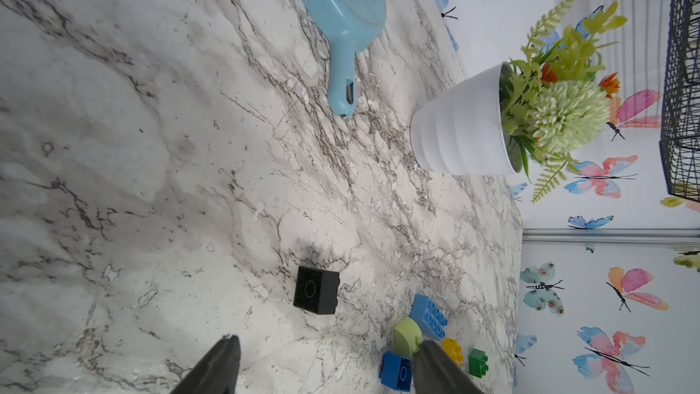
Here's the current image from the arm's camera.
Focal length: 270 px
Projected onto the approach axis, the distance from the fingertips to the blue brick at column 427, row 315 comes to 7.2 inches.
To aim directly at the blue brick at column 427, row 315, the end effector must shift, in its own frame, down.
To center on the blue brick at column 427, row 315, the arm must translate right.
